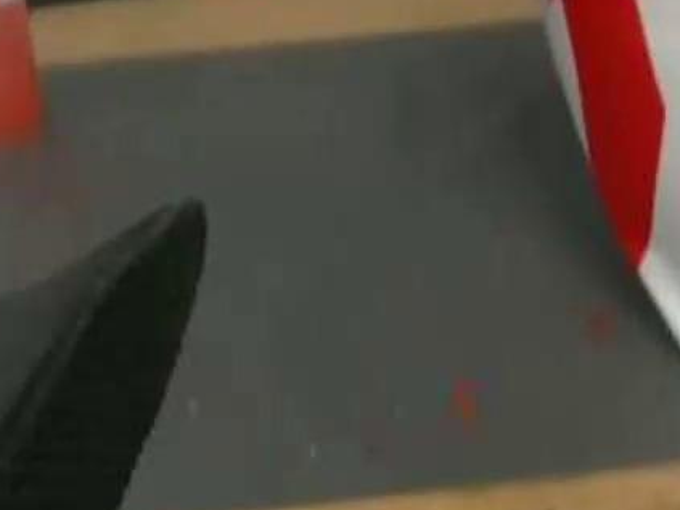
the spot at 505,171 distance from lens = 452 millimeters
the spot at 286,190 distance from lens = 467 millimeters
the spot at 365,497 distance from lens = 294 millimeters
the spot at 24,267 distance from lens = 438 millimeters
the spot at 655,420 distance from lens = 295 millimeters
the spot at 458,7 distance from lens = 667 millimeters
